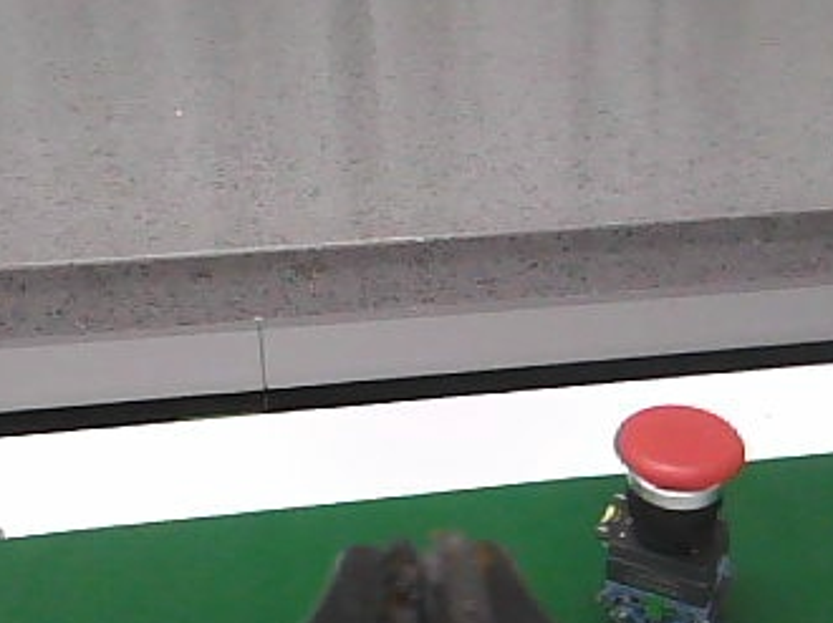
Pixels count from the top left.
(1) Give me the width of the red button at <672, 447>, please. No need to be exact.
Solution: 4cm
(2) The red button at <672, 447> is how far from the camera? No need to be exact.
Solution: 36cm
